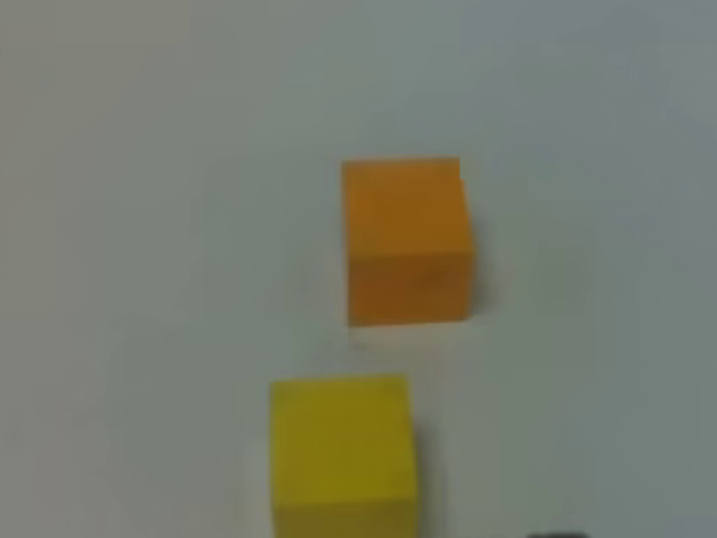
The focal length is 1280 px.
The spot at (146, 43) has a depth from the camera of 52.2 centimeters.
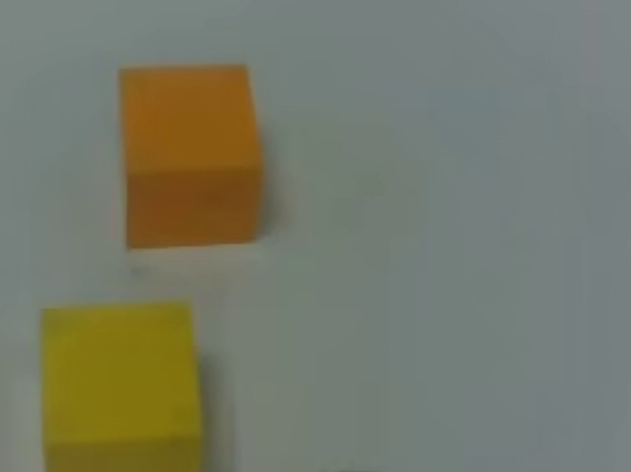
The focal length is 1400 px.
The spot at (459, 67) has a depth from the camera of 50.0 centimeters.
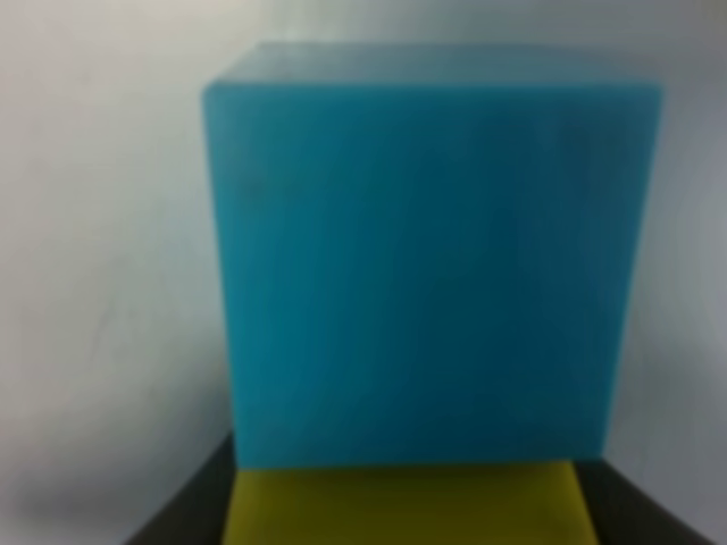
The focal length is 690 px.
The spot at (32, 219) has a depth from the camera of 12.1 centimeters.
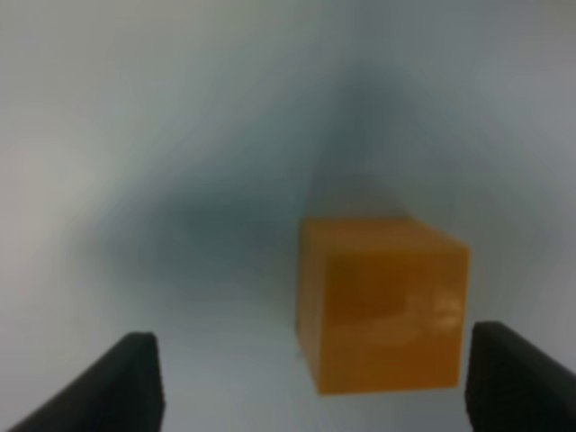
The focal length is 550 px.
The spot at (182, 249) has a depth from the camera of 17.3 centimeters.
